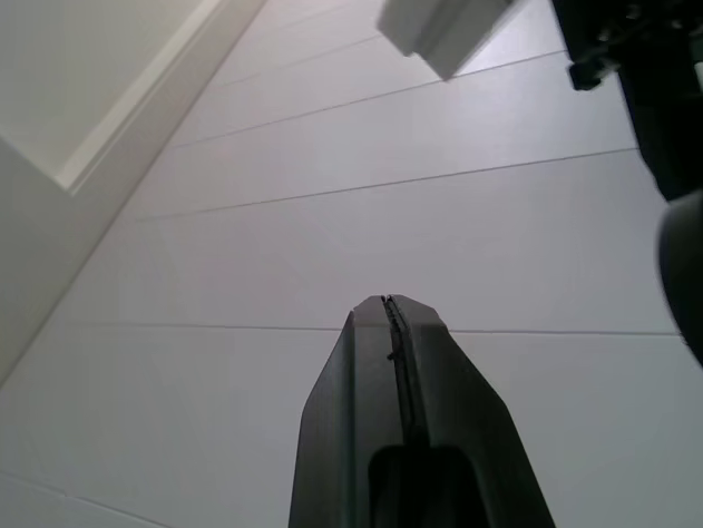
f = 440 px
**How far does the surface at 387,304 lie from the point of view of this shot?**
Its depth is about 9.1 centimetres.

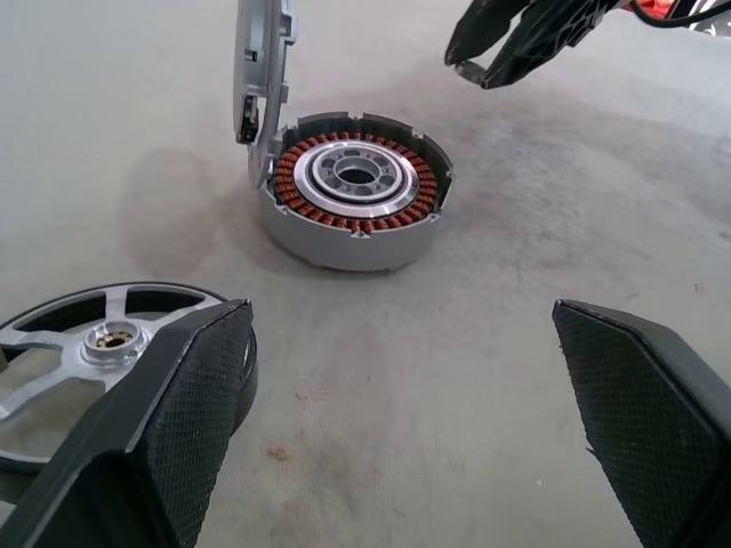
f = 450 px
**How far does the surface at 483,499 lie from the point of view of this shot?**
Its depth is about 14.3 centimetres.

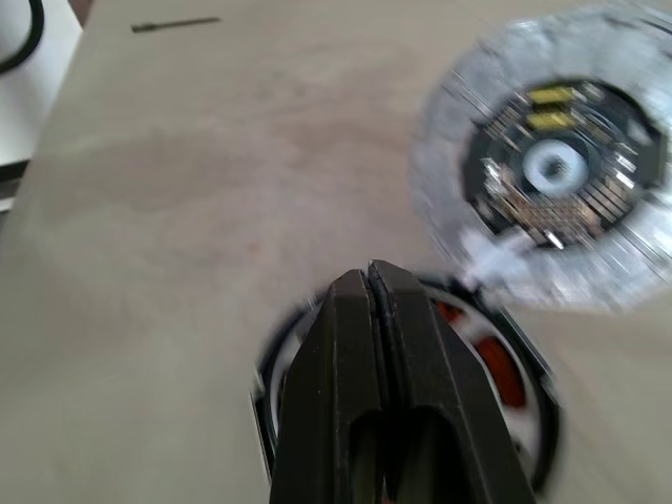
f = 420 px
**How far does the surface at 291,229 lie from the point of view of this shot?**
Its depth is about 21.7 centimetres.

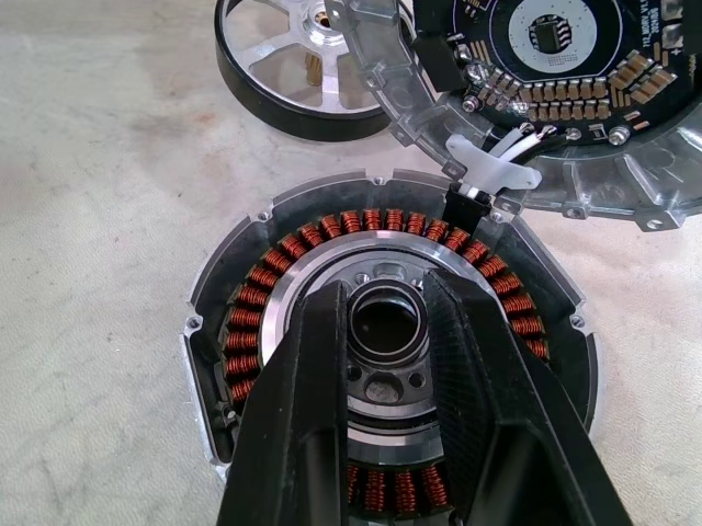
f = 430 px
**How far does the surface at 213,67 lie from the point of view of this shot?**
Its depth is about 19.4 centimetres.

